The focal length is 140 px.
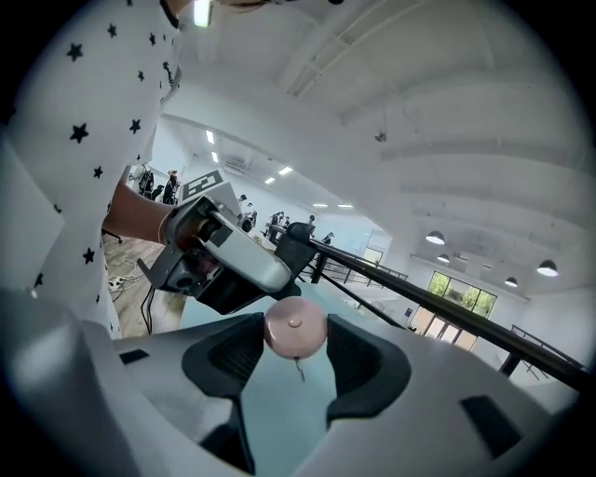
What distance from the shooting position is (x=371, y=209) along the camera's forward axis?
11.754 feet

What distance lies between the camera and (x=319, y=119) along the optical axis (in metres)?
2.212

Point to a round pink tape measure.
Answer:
(294,324)

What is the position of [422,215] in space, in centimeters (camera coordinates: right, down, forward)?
(464.4, -103.8, 419.7)

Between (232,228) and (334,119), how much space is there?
11.338 ft

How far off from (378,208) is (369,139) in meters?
1.900

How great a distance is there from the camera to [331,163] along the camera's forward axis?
2663 mm

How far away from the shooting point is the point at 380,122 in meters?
1.975

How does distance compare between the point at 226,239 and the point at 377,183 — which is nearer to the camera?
the point at 226,239

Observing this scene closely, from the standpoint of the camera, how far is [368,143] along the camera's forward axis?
270.0cm

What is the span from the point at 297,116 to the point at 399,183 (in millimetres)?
3555

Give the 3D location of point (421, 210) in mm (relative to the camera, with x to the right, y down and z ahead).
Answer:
(4416, -1194, 4014)

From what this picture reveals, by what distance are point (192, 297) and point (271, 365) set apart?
31.7 centimetres

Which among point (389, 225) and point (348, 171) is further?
point (389, 225)

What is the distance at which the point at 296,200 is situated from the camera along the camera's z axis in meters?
5.971

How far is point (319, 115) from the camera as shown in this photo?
85.59 inches

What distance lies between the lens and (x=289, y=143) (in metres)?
2.196

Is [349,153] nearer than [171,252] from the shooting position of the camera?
No
